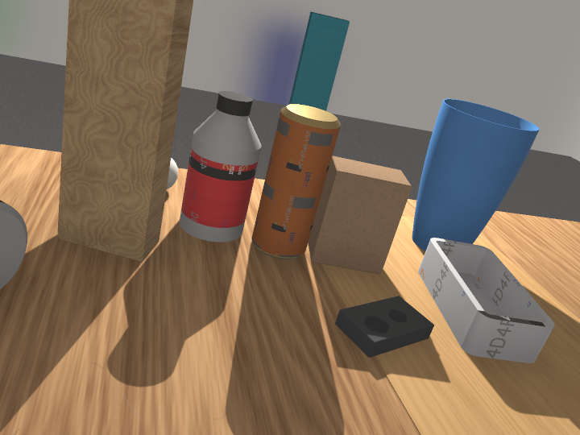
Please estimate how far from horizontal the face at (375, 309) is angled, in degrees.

0

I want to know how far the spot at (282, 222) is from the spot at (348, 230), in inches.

2.4

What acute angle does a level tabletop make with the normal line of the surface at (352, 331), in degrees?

0

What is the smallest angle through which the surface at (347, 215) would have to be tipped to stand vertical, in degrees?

0

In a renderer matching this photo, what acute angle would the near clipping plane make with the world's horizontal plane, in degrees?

66

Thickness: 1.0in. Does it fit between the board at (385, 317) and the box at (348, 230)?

yes

